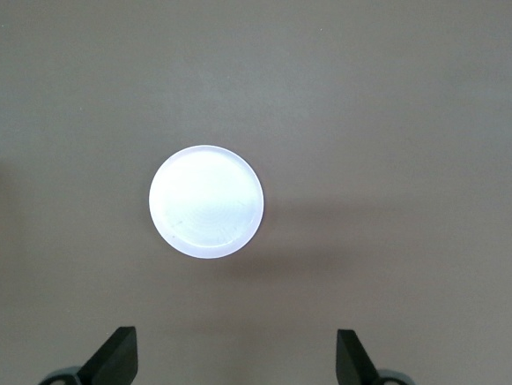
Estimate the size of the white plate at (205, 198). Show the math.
Actual size ≈ 18.3 cm
Edges: (149, 202), (263, 202)
Apparent size = 263 − 149 = 114 px
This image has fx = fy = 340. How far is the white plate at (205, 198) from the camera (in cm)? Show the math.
Distance = focal length × actual size ÷ apparent size = 340 × 18.3 ÷ 114 = 54.6 cm
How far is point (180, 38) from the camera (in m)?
0.519
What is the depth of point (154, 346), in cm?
60.8
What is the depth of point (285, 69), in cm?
52.7
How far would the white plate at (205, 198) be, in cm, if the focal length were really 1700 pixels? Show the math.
Distance = focal length × actual size ÷ apparent size = 1700 × 18.3 ÷ 114 = 272.9 cm
